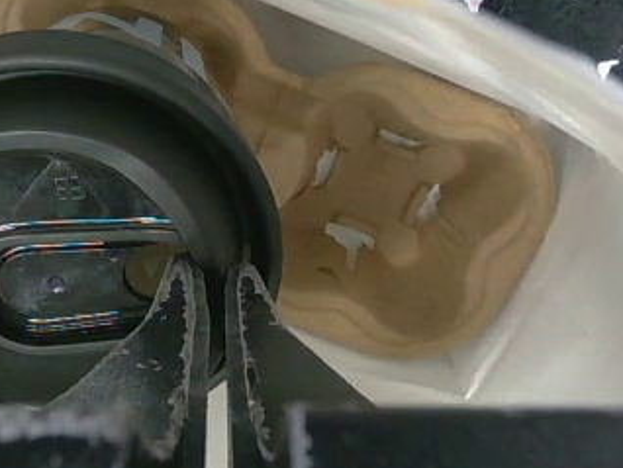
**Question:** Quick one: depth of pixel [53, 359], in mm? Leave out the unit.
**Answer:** 160

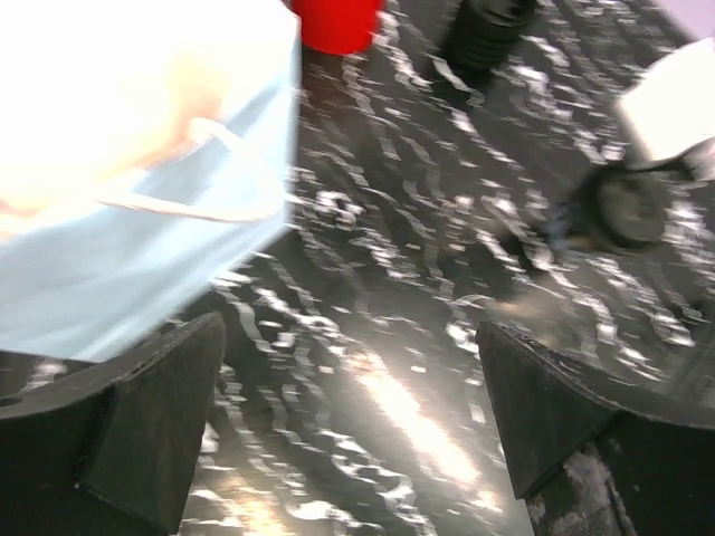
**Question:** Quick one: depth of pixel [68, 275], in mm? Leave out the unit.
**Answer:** 222

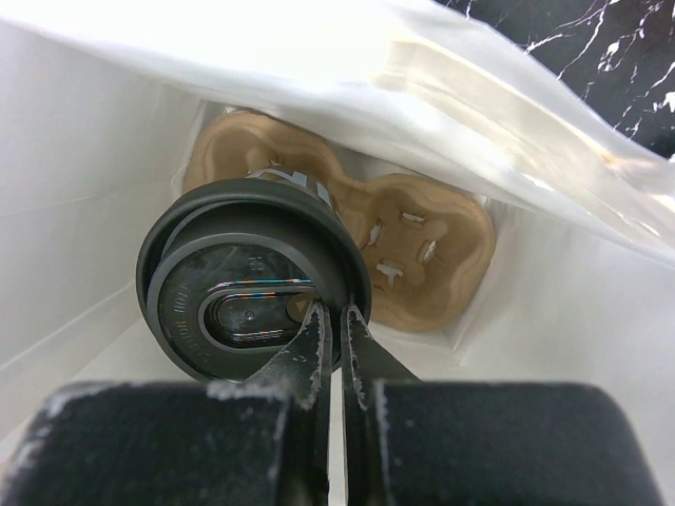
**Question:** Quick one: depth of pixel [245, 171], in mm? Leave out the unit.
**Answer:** 303

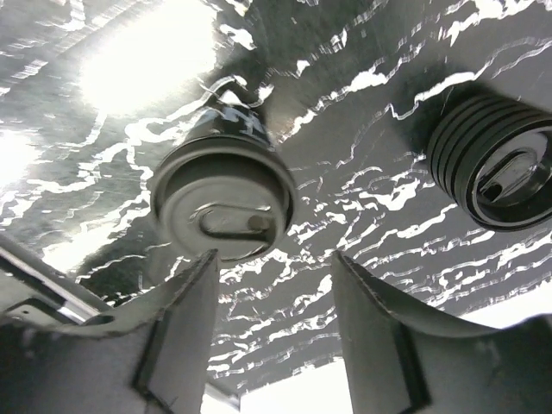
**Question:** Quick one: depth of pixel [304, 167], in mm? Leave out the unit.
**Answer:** 307

